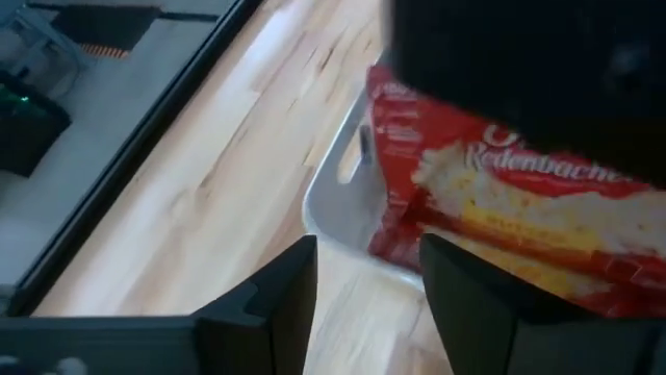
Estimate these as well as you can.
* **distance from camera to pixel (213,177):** 366 mm
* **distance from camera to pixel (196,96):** 436 mm
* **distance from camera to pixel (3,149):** 1943 mm
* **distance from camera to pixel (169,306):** 307 mm
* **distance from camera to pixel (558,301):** 63 mm
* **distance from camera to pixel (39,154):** 2028 mm
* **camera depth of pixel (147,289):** 325 mm
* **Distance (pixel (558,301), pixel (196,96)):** 458 mm
